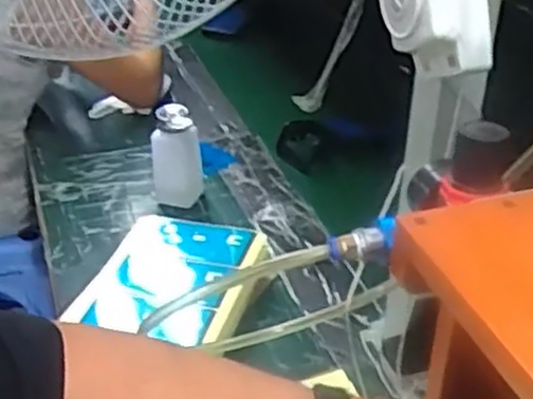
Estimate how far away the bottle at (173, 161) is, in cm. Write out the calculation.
Edges: (173, 102), (181, 208)
Actual size ≈ 14.1 cm
Size in pixels = √((181 - 173)² + (208 - 102)²) = 106 px
Focal length ≈ 790 px
Distance from the camera = focal length · actual size / size in pixels = 790 · 14.1 / 106 = 105.1 cm
